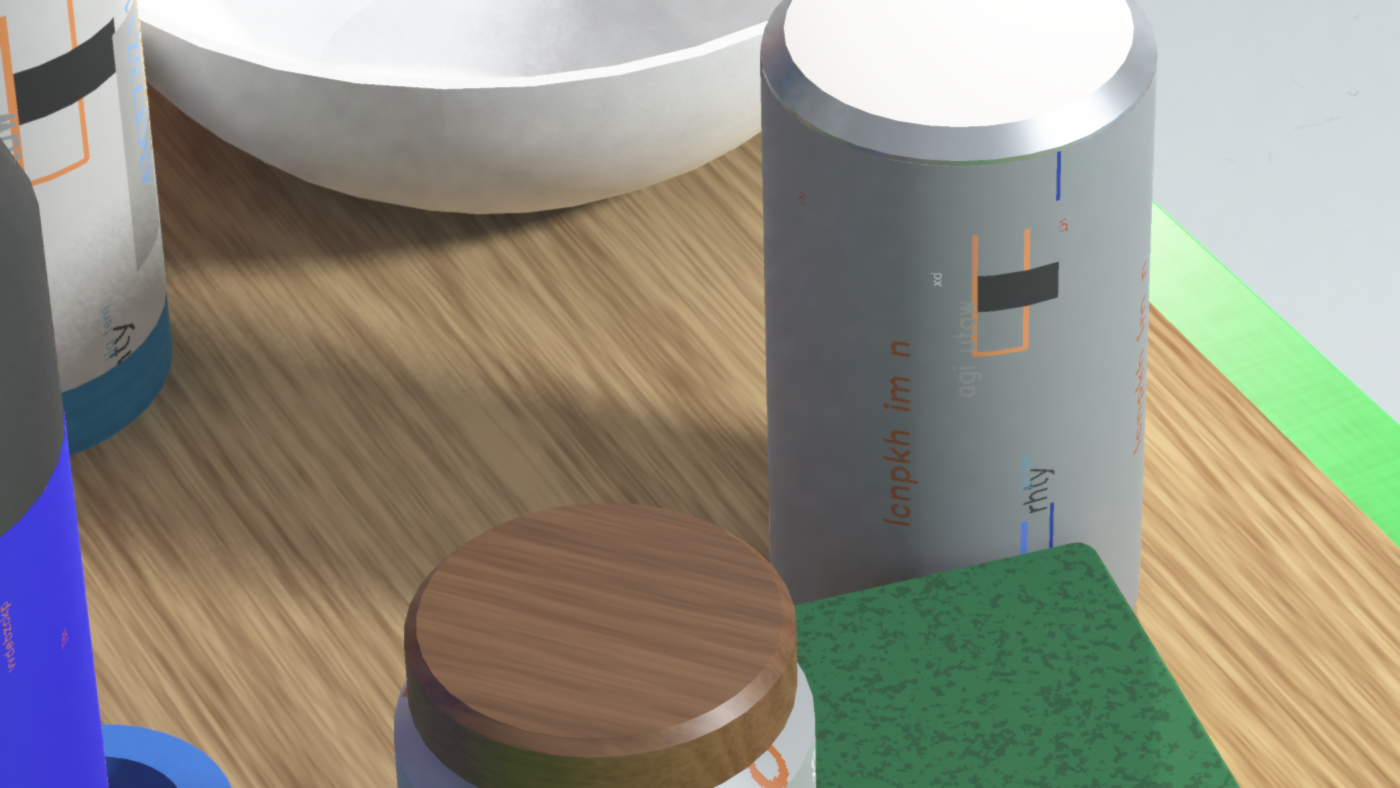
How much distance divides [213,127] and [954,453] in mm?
196

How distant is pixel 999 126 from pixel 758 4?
0.787 ft

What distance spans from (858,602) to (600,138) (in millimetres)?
134

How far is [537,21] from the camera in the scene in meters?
1.127

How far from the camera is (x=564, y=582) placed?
828mm

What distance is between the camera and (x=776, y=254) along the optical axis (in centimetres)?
92.3

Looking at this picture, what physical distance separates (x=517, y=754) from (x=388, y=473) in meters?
0.218

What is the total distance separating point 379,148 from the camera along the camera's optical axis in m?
1.022

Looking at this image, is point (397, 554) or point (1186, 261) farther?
point (1186, 261)

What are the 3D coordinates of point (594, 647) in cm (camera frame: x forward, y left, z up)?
(81.6, 1.6, -3.8)

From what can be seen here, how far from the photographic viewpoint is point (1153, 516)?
3.280ft

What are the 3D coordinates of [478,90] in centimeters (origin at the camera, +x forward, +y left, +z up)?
(100.3, 4.1, 5.6)

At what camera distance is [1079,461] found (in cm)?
93.1

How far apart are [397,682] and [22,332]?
22.4 centimetres

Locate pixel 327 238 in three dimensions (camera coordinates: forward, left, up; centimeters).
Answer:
(107.5, 7.3, 3.1)

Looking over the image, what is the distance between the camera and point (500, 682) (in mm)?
810

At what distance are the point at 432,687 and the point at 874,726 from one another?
113mm

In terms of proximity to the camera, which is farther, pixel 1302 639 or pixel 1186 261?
pixel 1186 261

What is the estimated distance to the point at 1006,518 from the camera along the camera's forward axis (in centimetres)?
93.2

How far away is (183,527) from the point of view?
1004mm
